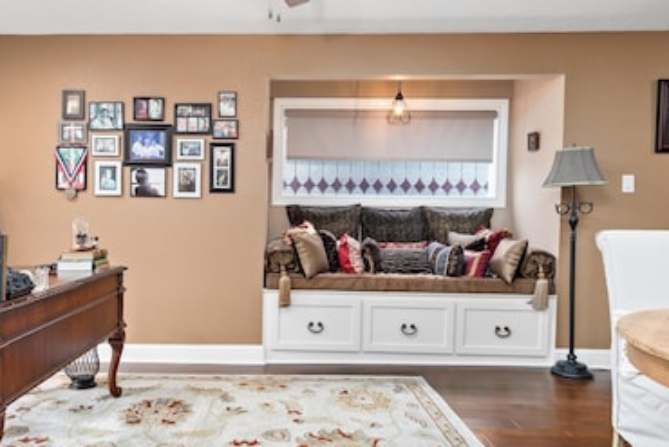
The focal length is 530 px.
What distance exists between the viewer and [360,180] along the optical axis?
4.96m

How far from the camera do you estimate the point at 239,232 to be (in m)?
3.92

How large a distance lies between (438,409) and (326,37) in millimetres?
2651

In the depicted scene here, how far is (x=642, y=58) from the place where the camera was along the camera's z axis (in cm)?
418

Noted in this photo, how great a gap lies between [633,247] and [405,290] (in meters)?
1.86

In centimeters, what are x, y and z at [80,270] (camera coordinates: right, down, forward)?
(-120, 22, 237)

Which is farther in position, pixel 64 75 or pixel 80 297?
pixel 64 75

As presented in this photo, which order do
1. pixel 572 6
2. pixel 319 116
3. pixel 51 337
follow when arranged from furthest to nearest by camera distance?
pixel 319 116 → pixel 572 6 → pixel 51 337

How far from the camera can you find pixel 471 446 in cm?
254

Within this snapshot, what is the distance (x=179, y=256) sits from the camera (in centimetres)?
387

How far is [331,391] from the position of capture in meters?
3.23

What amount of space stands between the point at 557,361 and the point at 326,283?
1745 mm

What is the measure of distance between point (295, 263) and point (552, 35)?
2469 mm

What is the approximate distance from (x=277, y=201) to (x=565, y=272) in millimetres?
2334

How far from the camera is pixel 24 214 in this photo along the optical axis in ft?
12.2

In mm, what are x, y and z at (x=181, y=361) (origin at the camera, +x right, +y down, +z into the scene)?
(-1141, 1019, 3796)

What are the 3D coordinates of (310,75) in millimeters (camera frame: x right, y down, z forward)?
(-204, -1095, 3992)

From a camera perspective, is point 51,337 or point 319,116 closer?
point 51,337

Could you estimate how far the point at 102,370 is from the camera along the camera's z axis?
3474mm

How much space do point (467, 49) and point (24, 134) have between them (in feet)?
10.9

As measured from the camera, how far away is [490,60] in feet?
13.4

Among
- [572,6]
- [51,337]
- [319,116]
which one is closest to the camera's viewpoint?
[51,337]

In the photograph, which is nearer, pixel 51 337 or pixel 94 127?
pixel 51 337
